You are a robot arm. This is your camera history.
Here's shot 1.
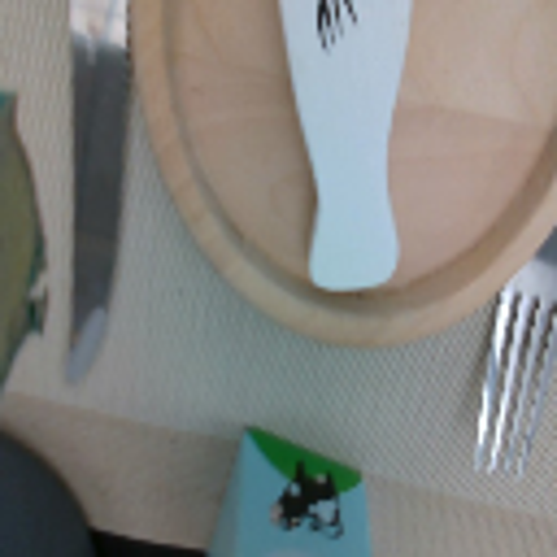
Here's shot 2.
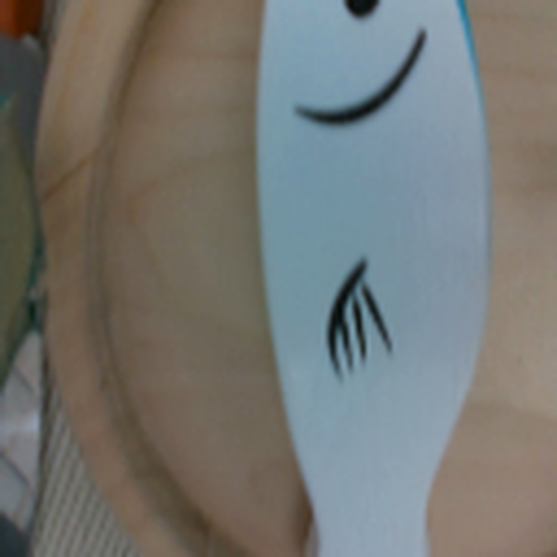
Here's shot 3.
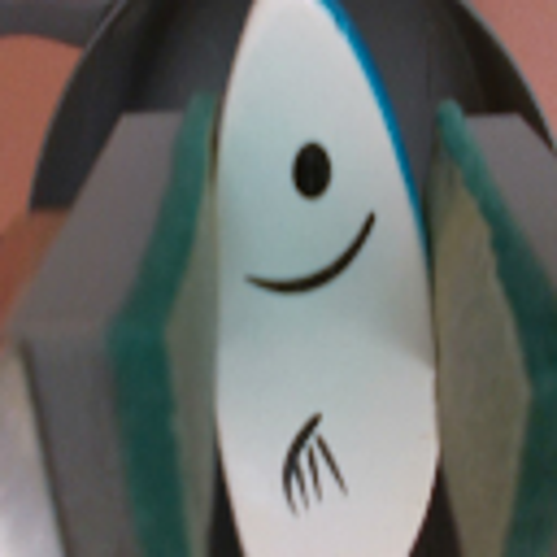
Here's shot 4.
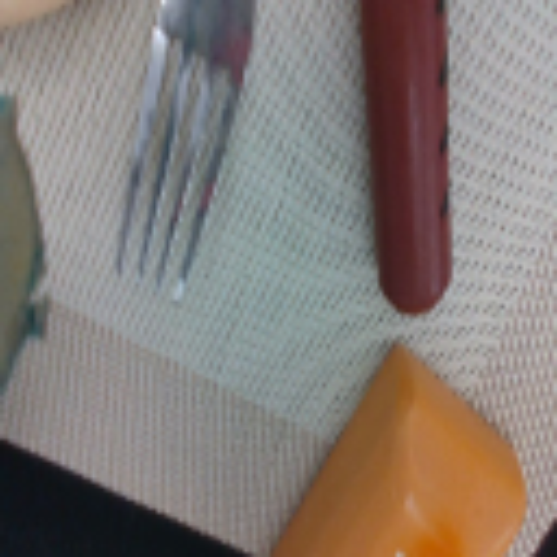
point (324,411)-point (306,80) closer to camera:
point (306,80)
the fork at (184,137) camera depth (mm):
137
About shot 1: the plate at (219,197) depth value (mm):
149
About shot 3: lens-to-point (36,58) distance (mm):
174
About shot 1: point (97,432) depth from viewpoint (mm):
192
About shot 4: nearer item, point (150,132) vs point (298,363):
point (150,132)
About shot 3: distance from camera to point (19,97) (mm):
177
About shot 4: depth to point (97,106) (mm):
133
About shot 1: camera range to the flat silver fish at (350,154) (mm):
133
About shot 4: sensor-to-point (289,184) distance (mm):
146
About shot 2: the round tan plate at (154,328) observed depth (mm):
89
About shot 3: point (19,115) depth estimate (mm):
178
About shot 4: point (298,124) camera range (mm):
141
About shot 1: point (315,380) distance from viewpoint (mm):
182
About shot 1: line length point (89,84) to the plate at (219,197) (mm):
43
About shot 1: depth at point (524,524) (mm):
207
